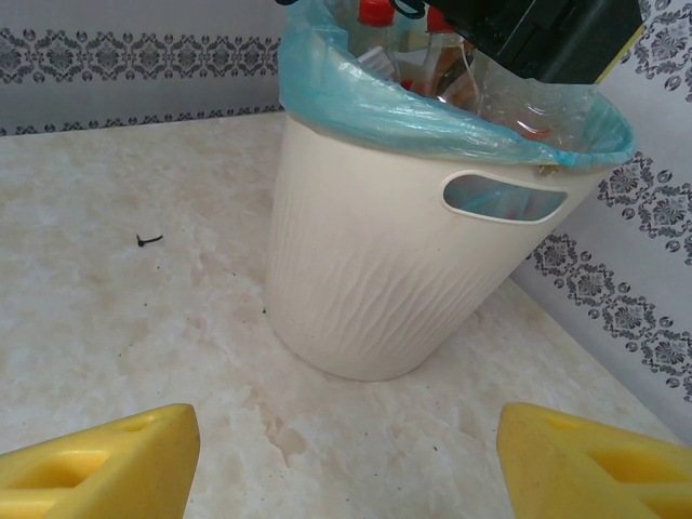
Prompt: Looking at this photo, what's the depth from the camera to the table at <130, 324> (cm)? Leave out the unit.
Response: 41.5

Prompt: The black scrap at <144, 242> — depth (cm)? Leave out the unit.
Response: 48.7

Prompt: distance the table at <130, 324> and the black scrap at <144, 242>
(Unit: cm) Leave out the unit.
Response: 11.3

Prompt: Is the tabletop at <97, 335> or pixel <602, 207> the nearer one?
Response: tabletop at <97, 335>

